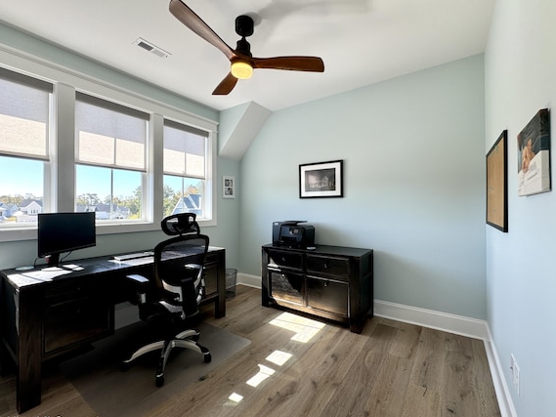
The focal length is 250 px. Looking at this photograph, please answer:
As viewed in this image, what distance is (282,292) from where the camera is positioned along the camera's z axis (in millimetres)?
3168

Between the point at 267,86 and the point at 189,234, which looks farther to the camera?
the point at 267,86

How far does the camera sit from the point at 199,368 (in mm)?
2062

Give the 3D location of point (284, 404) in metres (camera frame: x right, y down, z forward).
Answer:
(0.04, 1.33, 1.69)

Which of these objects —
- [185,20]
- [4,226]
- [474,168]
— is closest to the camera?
[185,20]

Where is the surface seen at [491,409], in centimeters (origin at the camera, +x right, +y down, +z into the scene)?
(138, 131, 164)

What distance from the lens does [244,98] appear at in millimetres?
3518

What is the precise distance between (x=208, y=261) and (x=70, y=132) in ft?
6.23

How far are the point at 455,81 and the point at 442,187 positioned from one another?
109cm

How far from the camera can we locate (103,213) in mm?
2764

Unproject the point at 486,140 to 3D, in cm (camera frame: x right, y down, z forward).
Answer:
(200, -66, 244)

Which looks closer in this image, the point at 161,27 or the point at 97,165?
the point at 161,27

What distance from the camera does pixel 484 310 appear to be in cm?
248

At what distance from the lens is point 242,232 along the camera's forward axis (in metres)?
4.32

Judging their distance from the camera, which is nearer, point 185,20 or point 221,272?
point 185,20

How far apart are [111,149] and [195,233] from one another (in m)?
1.59

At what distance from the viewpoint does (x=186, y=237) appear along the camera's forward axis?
6.76 ft

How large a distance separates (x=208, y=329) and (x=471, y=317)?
8.87 feet

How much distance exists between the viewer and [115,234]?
2.79m

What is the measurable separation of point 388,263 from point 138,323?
2976mm

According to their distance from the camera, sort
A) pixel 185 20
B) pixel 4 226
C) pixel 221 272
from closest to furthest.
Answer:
pixel 185 20 < pixel 4 226 < pixel 221 272

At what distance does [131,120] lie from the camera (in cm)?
300

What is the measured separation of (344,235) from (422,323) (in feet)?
4.16
